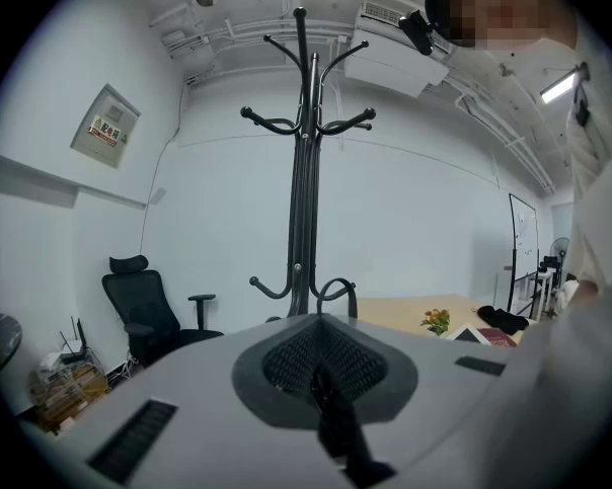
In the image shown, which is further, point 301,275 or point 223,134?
point 223,134

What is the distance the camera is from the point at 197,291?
1129mm

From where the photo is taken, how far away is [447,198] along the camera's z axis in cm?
118.2

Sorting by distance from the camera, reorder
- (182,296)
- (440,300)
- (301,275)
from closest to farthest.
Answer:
(301,275) < (440,300) < (182,296)

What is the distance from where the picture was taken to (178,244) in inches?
44.69

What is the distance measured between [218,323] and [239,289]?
0.389 m

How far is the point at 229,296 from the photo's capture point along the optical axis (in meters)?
1.141

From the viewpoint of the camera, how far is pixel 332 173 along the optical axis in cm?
118.2

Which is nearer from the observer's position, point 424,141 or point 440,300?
point 440,300

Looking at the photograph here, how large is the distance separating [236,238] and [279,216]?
0.380 m

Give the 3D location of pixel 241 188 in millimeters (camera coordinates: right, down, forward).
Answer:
(-533, -455, 1172)

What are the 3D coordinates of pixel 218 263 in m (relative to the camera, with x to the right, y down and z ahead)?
(-0.704, 0.156, 1.144)

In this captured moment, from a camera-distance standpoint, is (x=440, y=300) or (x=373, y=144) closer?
(x=440, y=300)

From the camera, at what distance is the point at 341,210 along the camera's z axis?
1.172m

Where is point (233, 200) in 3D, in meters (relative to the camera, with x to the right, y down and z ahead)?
(-0.594, -0.352, 1.166)

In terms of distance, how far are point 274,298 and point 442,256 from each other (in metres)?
1.613

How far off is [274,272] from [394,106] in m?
2.151

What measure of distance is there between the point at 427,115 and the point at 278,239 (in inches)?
89.73

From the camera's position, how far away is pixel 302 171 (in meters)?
0.269

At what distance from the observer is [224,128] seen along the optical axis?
1191mm

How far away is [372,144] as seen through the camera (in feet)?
3.915

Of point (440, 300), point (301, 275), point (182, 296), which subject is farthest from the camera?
point (182, 296)

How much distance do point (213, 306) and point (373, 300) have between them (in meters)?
1.306
